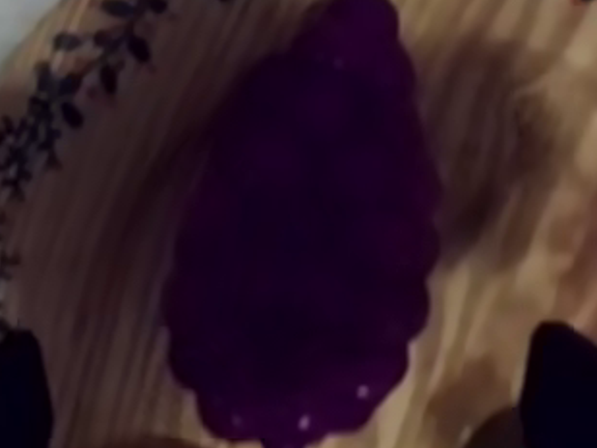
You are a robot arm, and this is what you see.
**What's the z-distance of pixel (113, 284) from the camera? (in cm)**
About 20.1 cm from the camera.

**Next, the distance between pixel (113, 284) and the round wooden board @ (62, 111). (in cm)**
Roughly 4.9 cm.

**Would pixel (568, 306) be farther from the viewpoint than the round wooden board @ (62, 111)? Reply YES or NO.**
YES

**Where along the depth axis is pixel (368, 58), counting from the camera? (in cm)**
It's 17.0 cm away.

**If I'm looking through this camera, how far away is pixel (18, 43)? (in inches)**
It's 7.1 in away.

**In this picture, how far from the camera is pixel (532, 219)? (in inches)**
Roughly 8.4 in.

